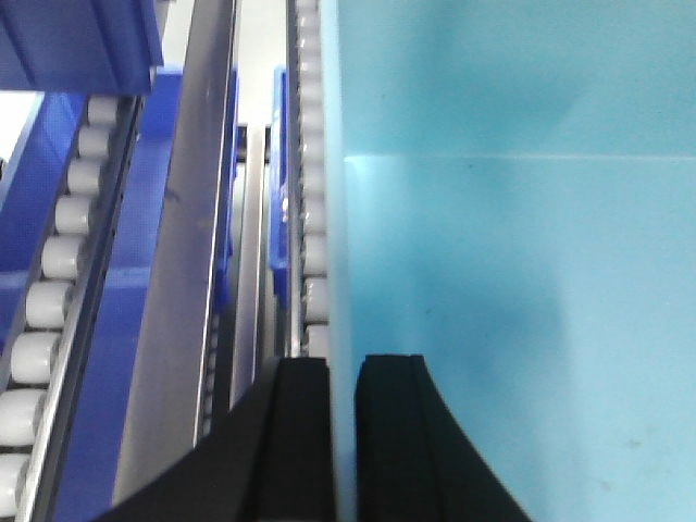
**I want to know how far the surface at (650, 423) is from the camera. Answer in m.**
Maybe 0.198 meters.

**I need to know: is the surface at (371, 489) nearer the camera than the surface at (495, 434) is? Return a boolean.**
true

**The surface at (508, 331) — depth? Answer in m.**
About 0.201 meters.

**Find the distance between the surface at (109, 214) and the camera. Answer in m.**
I'd estimate 0.417 meters.

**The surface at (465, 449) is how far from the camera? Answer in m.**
0.084 meters or so.

